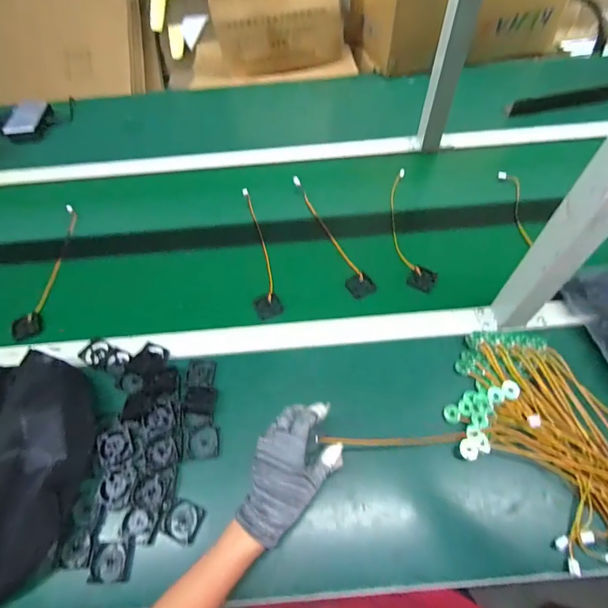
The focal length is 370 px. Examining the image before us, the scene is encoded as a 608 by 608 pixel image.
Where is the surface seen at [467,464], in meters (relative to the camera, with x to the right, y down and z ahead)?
(0.202, 0.200, 0.459)

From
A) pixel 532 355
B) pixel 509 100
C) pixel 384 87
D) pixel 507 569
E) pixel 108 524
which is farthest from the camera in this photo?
pixel 384 87

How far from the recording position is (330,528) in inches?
17.04

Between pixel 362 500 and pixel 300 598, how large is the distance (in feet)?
0.391

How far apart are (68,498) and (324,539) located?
31.1 centimetres

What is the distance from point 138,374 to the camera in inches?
21.16

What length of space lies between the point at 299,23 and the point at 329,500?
108.2 cm

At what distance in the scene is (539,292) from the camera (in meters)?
0.472

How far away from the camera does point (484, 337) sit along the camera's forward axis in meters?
0.536

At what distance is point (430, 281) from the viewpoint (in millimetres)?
618

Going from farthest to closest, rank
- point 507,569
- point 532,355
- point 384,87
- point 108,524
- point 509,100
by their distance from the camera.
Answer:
point 384,87
point 509,100
point 532,355
point 108,524
point 507,569

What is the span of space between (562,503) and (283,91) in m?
1.116

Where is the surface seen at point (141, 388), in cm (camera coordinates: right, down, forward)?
(-22.8, 11.9, 52.0)

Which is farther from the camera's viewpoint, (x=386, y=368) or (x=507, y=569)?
(x=386, y=368)

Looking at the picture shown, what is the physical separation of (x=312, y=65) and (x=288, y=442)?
1025 mm

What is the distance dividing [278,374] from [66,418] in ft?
0.932

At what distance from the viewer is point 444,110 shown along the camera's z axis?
715 mm

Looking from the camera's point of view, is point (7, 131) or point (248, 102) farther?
point (248, 102)

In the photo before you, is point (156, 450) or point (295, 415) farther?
point (156, 450)

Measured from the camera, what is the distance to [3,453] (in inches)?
16.75

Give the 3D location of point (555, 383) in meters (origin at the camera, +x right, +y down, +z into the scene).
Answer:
(0.337, 0.107, 0.495)

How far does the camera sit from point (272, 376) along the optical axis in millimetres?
558

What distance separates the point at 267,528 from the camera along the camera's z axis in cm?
38.3
